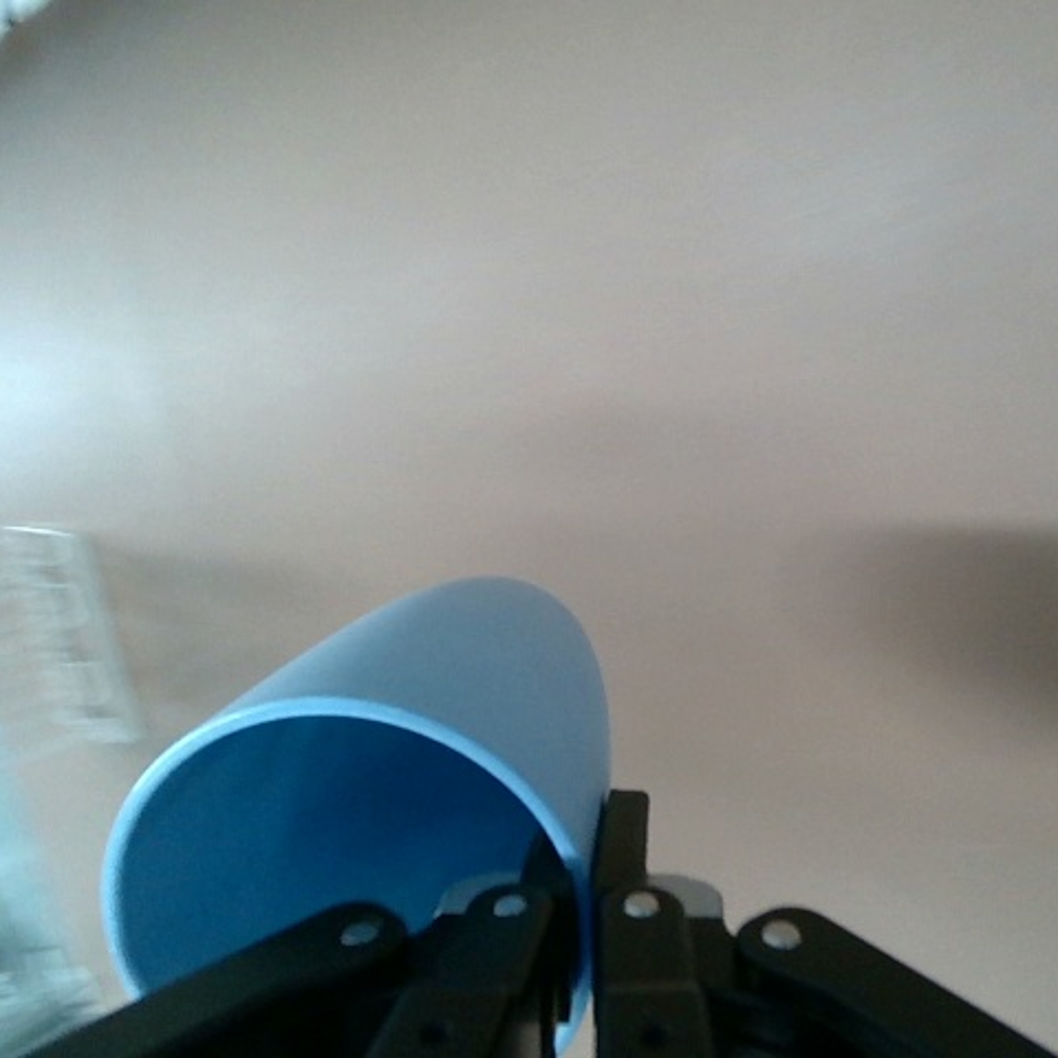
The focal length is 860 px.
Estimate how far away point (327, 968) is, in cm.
10.3
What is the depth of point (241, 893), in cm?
15.9
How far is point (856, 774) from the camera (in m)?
0.37
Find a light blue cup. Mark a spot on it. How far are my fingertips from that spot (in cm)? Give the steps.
Where the fingertips would meet: pixel (601, 843), depth ≈ 16.4 cm
Light blue cup: pixel (395, 770), depth ≈ 20.2 cm
Ahead = object depth - fingertip depth = 20.2 - 16.4 = 3.8 cm
Right of the fingertips ≈ -5.2 cm
Down from the fingertips ≈ -0.3 cm
Straight-line distance = √(ahead² + right² + down²) = √(3.8² + (-5.2)² + (-0.3)²) = 6.4 cm
